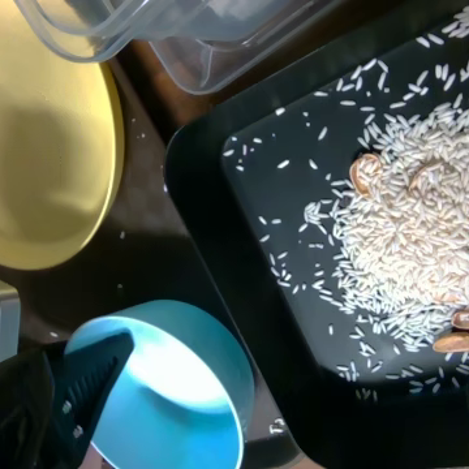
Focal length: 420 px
Sideways, where's the yellow plate at (4, 112) compared to the fingertips? Roughly is fine. Answer: left 160 millimeters
how far up or down should you move the gripper, in its own frame, to line up on the yellow plate at (4, 112)? Roughly is fine. Answer: up 30 millimeters
Tell me whether the light blue bowl at (177, 408) is left or right of the end effector. Answer: left
What forward advance puts the fingertips level with the light blue bowl at (177, 408)? Roughly is fine. Answer: 141 millimeters
The yellow plate at (4, 112): still ahead of the fingertips after they advance 340 millimeters in the direction they face? Write 1 for yes and 0 for no. Answer: 0
